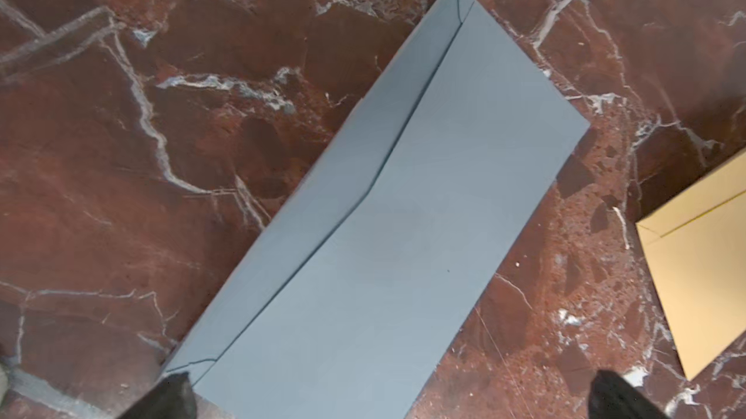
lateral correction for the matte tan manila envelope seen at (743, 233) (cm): 24.6 right
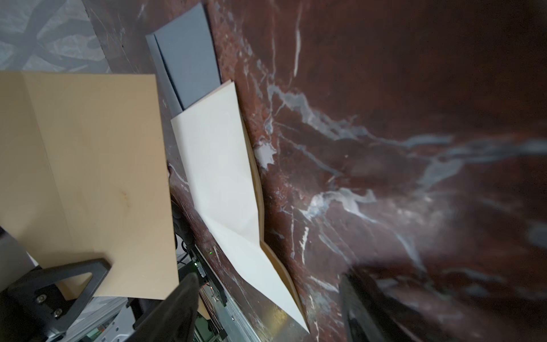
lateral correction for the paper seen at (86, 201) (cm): 17.9 left
